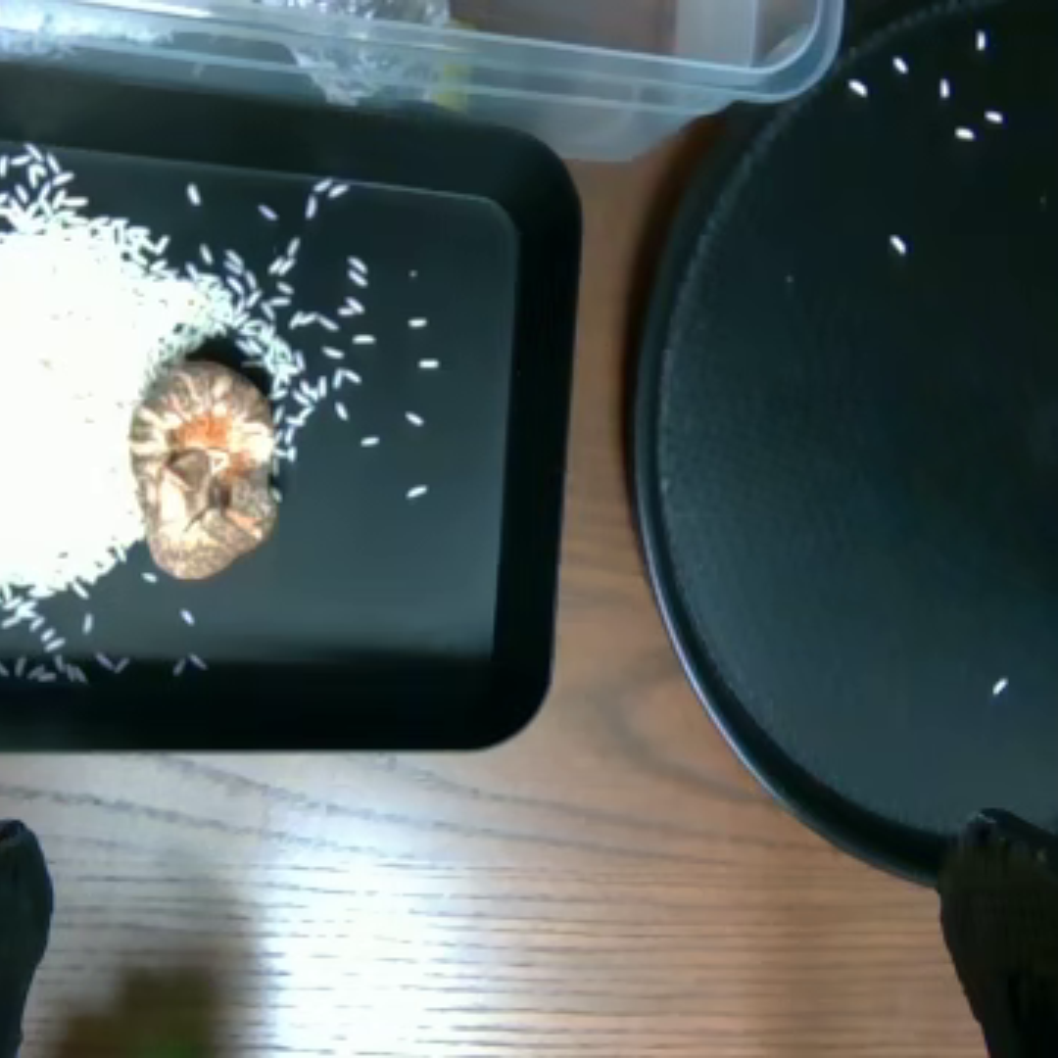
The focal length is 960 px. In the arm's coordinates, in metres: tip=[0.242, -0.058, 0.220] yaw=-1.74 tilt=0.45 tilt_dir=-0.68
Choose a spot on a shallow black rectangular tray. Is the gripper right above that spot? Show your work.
Shallow black rectangular tray: at (377, 636)
Going straight down, the gripper lands at: (337, 582)
Offset right in the picture ≈ 0.013 m
Offset up in the picture ≈ -0.018 m
Picture right, in the arm's axes = (cos(yaw), sin(yaw)) = (cos(-1.74), sin(-1.74)) = (-0.168, -0.986)
Picture up, in the arm's axes = (-sin(yaw), cos(yaw)) = (0.986, -0.168)
Move = offset right × picture right + offset up × picture up = 0.013 × (-0.168, -0.986) + (-0.018) × (0.986, -0.168) = (-0.020, -0.010) m
Goal = tip + move = (0.242, -0.058) + (-0.020, -0.010) = (0.222, -0.068) m
Distance to move = √((-0.020)² + (-0.010)²) = 0.022 m
Lined up (within 0.02 m)? 0.022 ≥ 0.02, so no
